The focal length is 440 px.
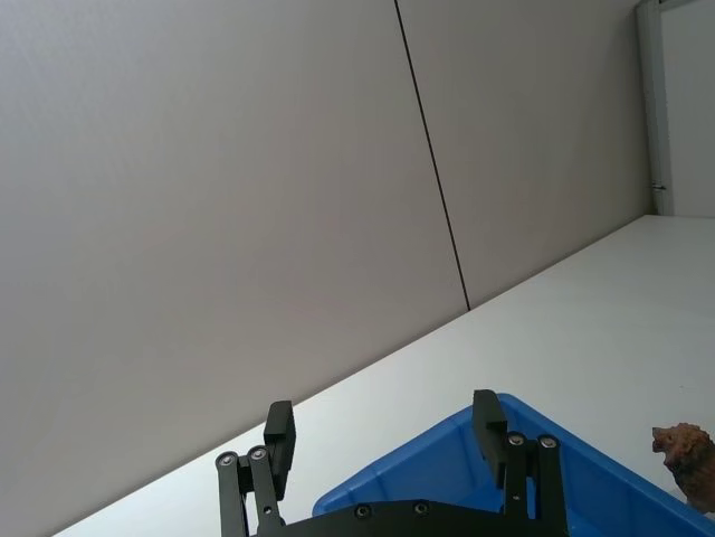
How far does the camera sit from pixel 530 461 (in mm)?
150

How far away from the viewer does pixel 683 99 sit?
2.247ft

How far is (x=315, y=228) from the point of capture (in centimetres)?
53.7

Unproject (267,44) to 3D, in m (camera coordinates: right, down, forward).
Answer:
(-0.101, -0.238, 0.479)

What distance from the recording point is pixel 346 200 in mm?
549

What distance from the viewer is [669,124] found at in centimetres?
71.3

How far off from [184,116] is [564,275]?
0.568 m

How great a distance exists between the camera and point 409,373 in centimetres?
55.0

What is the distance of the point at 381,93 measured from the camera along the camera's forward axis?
1.793 feet

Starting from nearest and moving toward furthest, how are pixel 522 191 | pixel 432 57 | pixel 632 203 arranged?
pixel 432 57, pixel 522 191, pixel 632 203

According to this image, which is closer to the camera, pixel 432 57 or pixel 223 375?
pixel 223 375

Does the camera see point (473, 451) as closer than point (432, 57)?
Yes

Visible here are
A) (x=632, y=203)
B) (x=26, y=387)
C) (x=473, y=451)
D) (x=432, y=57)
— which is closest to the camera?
(x=473, y=451)

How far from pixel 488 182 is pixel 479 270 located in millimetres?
129

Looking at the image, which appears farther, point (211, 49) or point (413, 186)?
point (413, 186)

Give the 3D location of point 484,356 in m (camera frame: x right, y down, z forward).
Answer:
(0.152, 0.115, 0.536)

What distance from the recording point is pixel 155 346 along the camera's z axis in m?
0.474

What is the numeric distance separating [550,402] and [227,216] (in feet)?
1.276

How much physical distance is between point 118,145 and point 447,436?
404 mm

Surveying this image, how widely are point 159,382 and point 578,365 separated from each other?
457 millimetres

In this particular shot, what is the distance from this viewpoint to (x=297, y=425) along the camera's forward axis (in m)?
0.512

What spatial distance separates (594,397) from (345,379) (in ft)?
0.946

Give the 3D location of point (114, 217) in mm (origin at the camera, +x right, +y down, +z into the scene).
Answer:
(-246, -44, 439)
